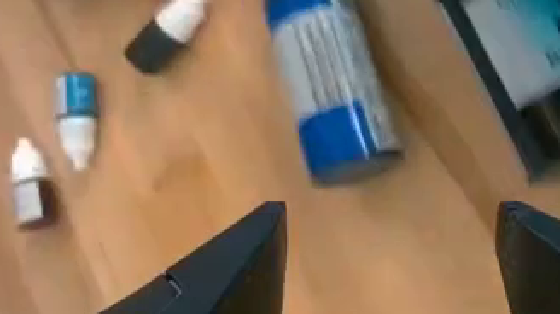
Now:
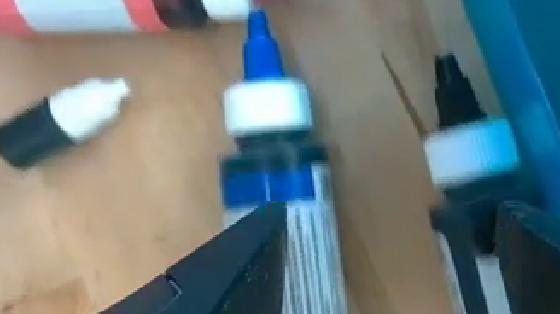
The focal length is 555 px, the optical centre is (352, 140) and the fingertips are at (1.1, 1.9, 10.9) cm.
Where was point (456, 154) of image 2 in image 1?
out of view
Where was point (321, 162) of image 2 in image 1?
out of view
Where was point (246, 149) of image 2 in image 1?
out of view
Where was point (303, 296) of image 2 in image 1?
[332, 81]
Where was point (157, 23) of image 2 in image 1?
out of view
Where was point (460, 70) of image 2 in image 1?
out of view
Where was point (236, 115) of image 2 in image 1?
out of view
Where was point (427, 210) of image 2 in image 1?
out of view
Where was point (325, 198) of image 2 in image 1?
[344, 8]
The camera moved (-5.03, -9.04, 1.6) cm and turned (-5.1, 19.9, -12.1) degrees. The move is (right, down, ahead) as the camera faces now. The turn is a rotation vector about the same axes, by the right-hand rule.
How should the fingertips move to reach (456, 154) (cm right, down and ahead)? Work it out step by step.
In image 1: out of view, so can't triangulate
Estimated depth ≈ 16.5 cm
Right of the camera = (x - centre x) * depth / focal length = (456 - 352) * 16.5 / 555 = 3.1 cm
Down from the camera = (y - centre y) * depth / focal length = (154 - 140) * 16.5 / 555 = 0.4 cm
Offset = (right, down, depth) - fingertips = (3.1, 0.4, 16.5) - (1.1, 1.9, 10.9) = (2.0, -1.5, 5.6) cm
Between the fingers? no
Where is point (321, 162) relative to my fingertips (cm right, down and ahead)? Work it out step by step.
In image 1: out of view, so can't triangulate
Estimated depth ≈ 17.4 cm
Right of the camera = (x - centre x) * depth / focal length = (321 - 352) * 17.4 / 555 = -1.0 cm
Down from the camera = (y - centre y) * depth / focal length = (162 - 140) * 17.4 / 555 = 0.7 cm
Offset = (right, down, depth) - fingertips = (-1.0, 0.7, 17.4) - (1.1, 1.9, 10.9) = (-2.1, -1.2, 6.5) cm
Between the fingers? no
